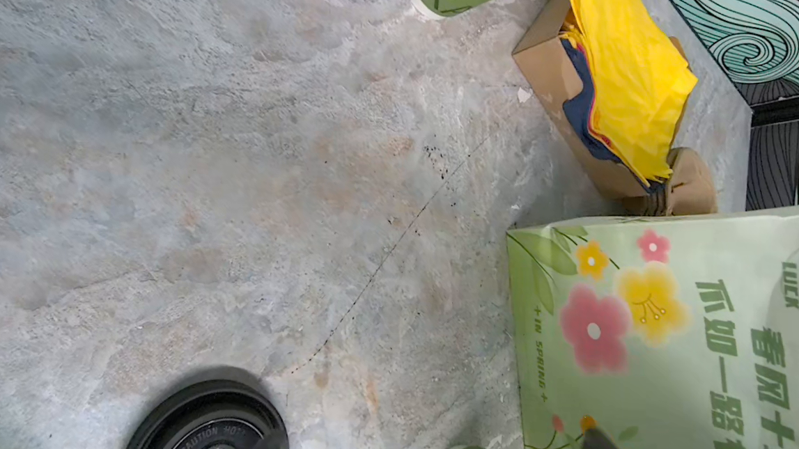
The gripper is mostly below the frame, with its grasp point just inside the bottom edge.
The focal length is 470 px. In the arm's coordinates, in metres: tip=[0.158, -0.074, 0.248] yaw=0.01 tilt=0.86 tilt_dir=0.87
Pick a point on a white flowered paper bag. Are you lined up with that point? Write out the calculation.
White flowered paper bag: pixel (698, 331)
Going straight down, the gripper lands at: (198, 315)
Offset right in the picture ≈ 0.272 m
Offset up in the picture ≈ -0.015 m
Picture right, in the arm's axes = (cos(yaw), sin(yaw)) = (cos(0.01), sin(0.01)) = (1.000, 0.010)
Picture up, in the arm's axes = (-sin(yaw), cos(yaw)) = (-0.010, 1.000)
Move = offset right * picture right + offset up * picture up = 0.272 * (1.000, 0.010) + (-0.015) * (-0.010, 1.000) = (0.272, -0.012) m
Target = tip + move = (0.158, -0.074) + (0.272, -0.012) = (0.430, -0.086) m
Length of the move = sqrt(0.272^2 + (-0.012)^2) = 0.272 m
Lined up (within 0.02 m)? 0.272 >= 0.02, so no
